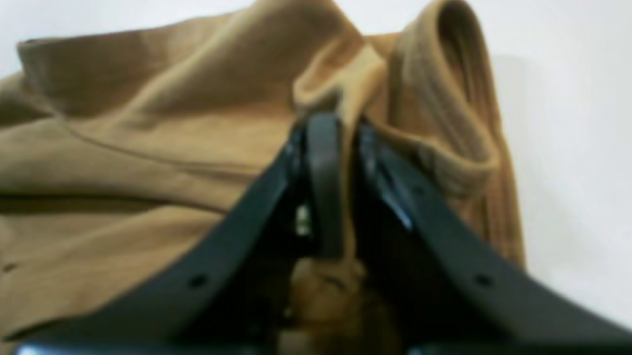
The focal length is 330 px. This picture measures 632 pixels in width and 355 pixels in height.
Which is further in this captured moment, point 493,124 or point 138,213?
point 138,213

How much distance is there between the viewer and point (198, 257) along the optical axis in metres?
0.067

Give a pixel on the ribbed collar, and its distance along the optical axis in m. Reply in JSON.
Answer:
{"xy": [447, 98], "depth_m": 0.104}

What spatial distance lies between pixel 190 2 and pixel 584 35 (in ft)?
0.695

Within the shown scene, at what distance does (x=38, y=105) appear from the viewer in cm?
19.2

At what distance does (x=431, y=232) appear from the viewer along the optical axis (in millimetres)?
68

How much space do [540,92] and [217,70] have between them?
0.132m

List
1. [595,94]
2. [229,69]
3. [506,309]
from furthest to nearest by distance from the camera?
1. [229,69]
2. [595,94]
3. [506,309]

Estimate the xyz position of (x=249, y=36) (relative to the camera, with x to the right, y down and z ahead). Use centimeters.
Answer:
(-2.7, -6.0, 14.1)

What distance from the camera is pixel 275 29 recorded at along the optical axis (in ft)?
0.454

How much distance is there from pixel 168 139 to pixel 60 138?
6.6 centimetres

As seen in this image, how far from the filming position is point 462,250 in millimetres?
63

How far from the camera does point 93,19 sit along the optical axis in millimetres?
250

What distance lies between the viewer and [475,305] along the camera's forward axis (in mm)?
52

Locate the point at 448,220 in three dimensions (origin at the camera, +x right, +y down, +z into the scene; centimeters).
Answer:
(2.9, 0.9, 7.1)

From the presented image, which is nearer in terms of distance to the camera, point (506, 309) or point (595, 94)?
point (506, 309)

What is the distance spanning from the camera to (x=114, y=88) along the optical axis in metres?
0.180

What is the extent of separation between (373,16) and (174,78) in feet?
0.320
